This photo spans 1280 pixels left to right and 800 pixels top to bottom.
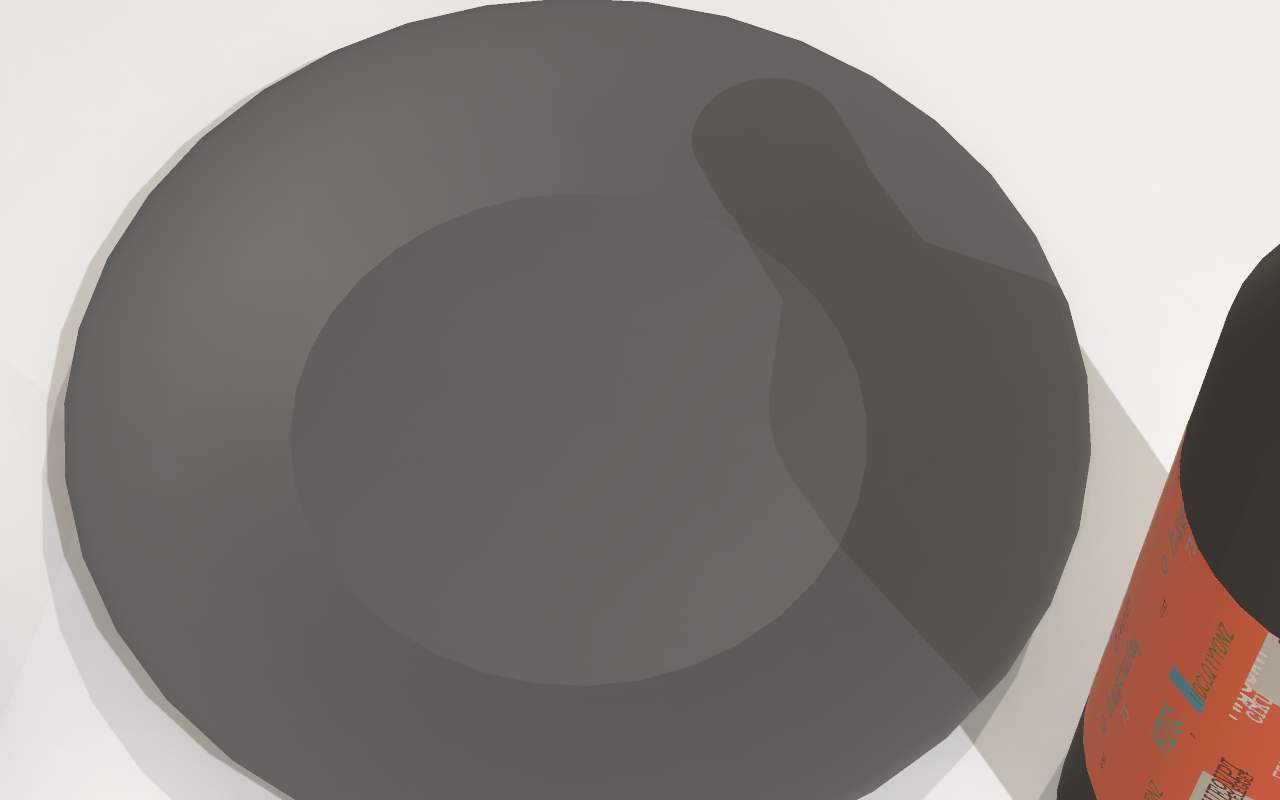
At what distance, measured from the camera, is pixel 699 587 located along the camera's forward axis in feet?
2.05

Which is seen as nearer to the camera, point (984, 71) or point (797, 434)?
point (797, 434)

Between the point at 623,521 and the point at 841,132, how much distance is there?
0.406ft

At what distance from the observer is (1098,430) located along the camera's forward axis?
0.65m

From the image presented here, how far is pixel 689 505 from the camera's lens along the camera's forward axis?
635 millimetres

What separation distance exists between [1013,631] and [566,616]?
0.10 m

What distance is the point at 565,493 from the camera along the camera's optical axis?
637 mm

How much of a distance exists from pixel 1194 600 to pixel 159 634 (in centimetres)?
24.5

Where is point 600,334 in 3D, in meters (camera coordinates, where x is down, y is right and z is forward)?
(-0.016, -0.010, 0.661)

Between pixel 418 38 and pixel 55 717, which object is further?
pixel 418 38

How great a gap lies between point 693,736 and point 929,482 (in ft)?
0.29

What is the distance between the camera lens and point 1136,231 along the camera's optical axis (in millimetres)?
686

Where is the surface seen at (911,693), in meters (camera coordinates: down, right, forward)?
(0.067, 0.062, 0.596)

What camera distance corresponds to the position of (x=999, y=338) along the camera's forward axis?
0.65 meters

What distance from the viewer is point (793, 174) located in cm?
68.1

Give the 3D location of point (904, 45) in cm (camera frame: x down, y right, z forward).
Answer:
(-9.7, 7.2, 71.8)

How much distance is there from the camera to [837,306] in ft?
2.18

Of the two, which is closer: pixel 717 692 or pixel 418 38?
pixel 717 692

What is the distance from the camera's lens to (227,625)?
1.986 ft

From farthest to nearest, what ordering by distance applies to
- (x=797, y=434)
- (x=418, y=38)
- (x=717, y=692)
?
1. (x=418, y=38)
2. (x=797, y=434)
3. (x=717, y=692)

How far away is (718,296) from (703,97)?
2.27 inches

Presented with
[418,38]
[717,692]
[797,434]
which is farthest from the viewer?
[418,38]

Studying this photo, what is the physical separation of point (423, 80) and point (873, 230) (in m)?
0.12
